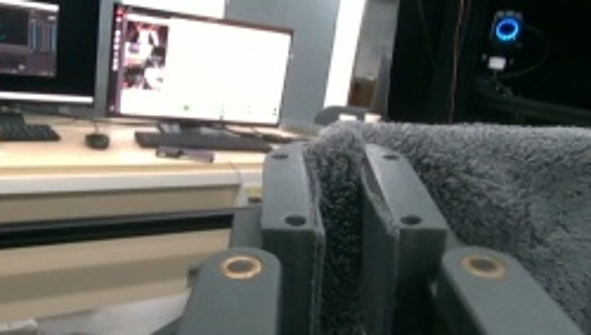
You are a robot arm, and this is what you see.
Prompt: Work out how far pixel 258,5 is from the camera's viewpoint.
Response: 4.20 m

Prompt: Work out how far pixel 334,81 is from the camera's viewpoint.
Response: 4.97 m

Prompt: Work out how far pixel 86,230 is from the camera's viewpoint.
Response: 0.96 m

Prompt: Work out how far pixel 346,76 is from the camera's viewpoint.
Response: 4.96 m

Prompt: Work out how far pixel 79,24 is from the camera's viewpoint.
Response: 1.52 m

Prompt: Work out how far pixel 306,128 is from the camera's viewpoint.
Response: 2.08 m

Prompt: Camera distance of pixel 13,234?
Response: 0.89 m

